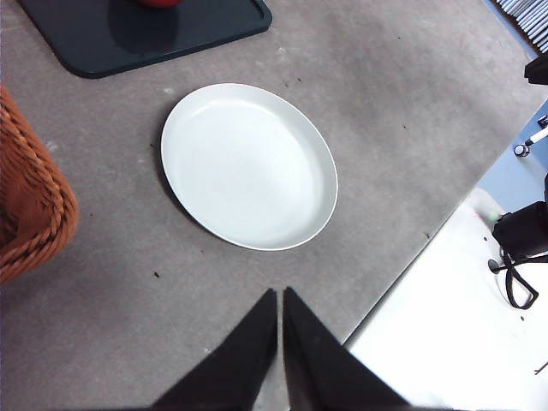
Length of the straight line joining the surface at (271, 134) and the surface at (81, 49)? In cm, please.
approximately 20 cm
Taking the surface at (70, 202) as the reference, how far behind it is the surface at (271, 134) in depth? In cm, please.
approximately 18 cm
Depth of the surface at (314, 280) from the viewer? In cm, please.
approximately 38 cm
